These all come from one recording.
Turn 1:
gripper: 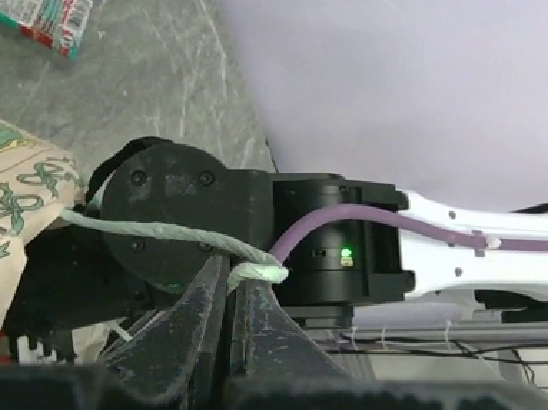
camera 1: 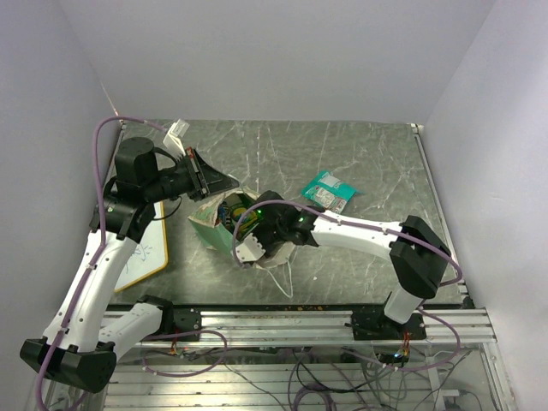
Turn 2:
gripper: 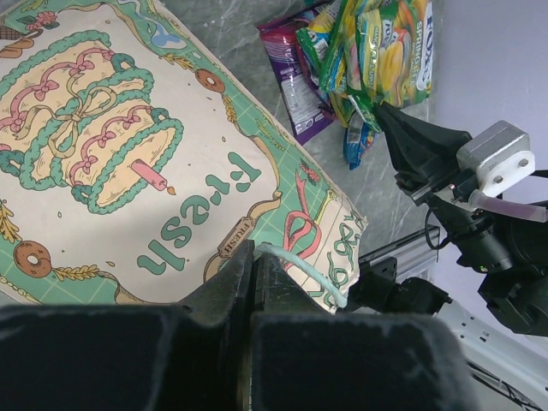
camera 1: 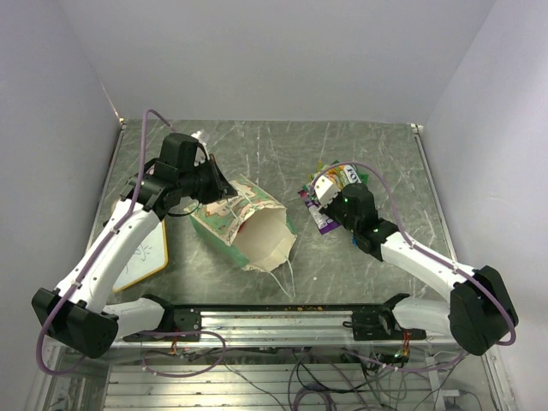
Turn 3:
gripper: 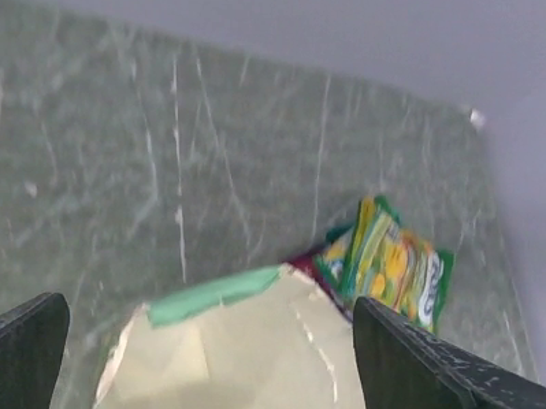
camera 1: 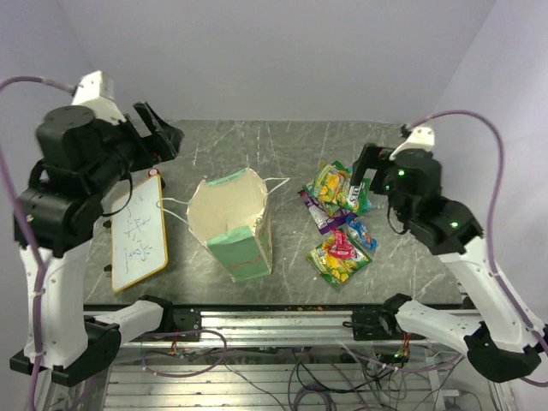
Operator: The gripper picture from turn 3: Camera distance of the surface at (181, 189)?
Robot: 68.9 cm
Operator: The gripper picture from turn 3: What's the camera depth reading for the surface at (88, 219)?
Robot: 61.1 cm
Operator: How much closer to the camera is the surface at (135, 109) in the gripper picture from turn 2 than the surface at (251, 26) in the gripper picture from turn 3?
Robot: 62.0 cm
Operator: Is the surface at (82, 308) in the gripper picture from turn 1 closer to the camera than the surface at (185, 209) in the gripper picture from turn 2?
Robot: No
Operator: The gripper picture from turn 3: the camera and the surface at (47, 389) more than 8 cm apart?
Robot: Yes
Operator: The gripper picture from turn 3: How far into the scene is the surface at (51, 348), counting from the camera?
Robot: 14.1 cm
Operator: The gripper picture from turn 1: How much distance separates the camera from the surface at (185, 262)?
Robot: 21.5 cm
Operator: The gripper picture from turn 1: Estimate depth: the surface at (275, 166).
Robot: 93.8 cm
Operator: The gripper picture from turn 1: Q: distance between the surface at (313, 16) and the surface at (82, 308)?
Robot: 64.2 cm
